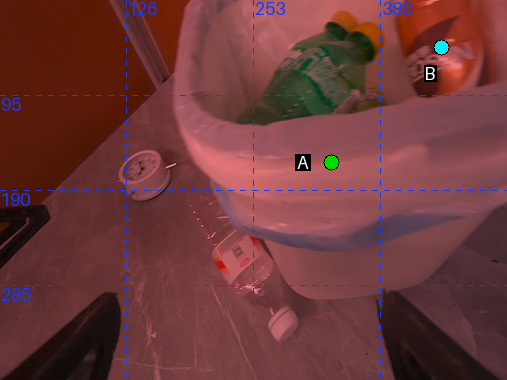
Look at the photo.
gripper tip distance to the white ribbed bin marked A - 57 mm
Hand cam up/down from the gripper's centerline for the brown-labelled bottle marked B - up
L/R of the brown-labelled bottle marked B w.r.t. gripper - right
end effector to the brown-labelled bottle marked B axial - 139 mm
